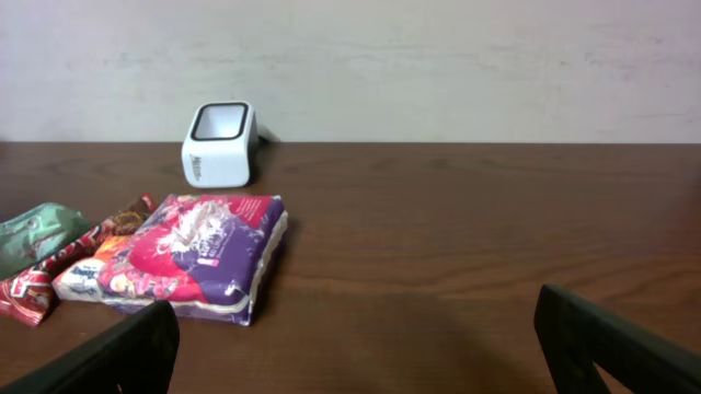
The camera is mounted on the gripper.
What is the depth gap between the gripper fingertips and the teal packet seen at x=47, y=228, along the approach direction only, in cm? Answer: Around 22.9cm.
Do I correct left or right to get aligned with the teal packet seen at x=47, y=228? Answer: Left.
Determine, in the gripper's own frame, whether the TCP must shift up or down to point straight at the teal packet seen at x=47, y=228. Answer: Down.
